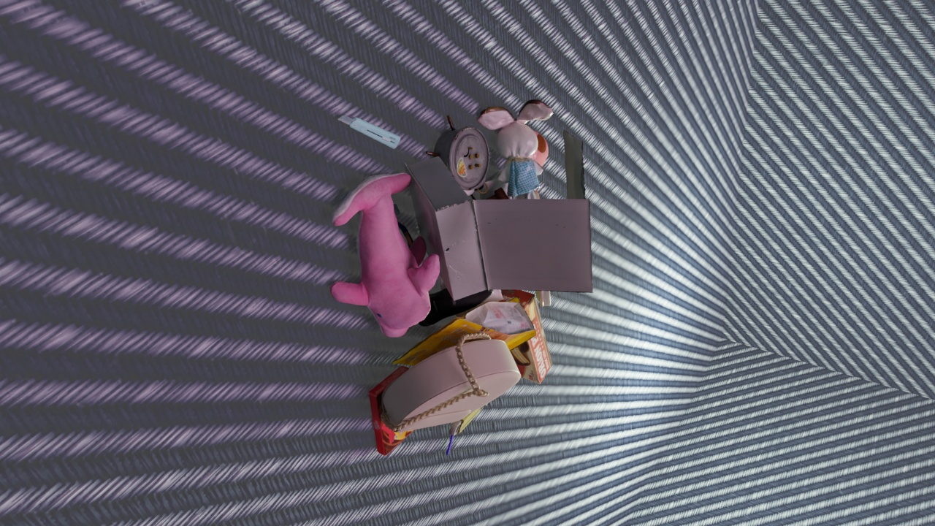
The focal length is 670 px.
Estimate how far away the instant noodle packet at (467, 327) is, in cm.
116.0
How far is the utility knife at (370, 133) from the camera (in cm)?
94.5
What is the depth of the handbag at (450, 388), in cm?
109.3
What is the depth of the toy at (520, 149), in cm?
122.6
